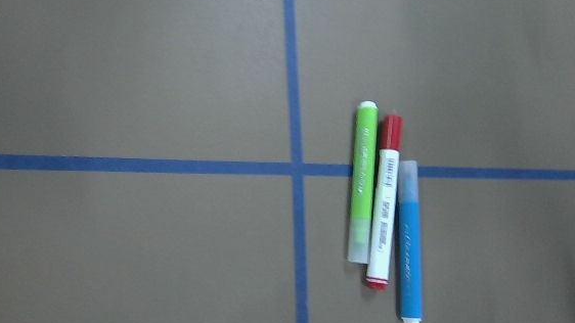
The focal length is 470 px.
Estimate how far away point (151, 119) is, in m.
0.346
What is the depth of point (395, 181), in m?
0.387
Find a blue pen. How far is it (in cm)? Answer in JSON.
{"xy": [407, 182], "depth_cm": 39.4}
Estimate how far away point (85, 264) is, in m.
0.316
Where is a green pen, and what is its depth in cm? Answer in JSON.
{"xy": [366, 113], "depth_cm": 39.0}
